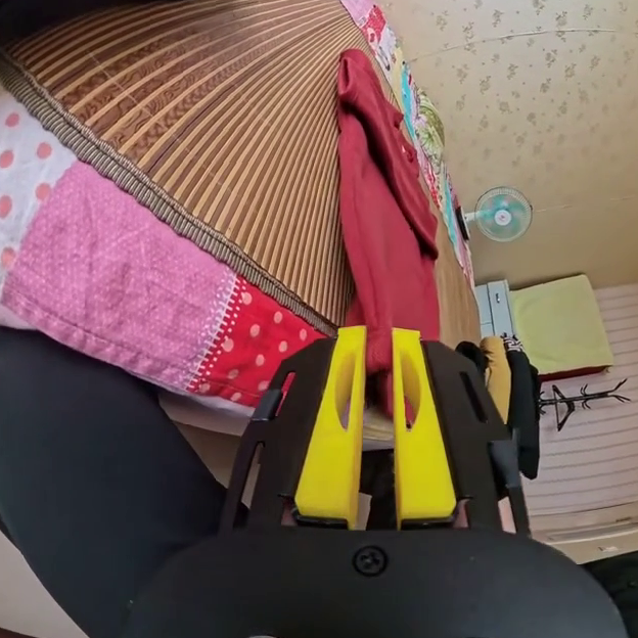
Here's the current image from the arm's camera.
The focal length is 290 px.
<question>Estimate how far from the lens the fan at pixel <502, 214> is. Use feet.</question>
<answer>5.6</answer>
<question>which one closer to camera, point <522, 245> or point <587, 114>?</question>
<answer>point <587, 114></answer>
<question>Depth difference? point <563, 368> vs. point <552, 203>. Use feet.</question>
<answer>1.2</answer>
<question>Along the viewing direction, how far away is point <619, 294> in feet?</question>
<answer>7.1</answer>
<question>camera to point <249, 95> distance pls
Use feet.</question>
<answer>0.8</answer>
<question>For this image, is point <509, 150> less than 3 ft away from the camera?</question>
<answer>No.</answer>
